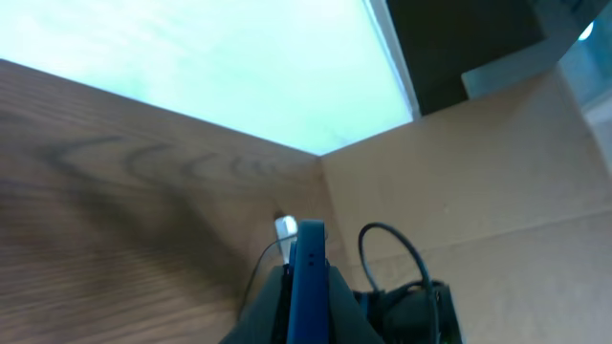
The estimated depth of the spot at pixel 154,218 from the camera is 17.4 inches.
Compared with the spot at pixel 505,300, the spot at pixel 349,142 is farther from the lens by 9.0 inches.
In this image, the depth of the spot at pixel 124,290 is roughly 14.5 inches.
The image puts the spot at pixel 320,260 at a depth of 3.3 inches.
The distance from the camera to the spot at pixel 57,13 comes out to 11.8 inches.
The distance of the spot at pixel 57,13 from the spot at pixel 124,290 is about 12.1 inches.
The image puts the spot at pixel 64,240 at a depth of 13.0 inches.
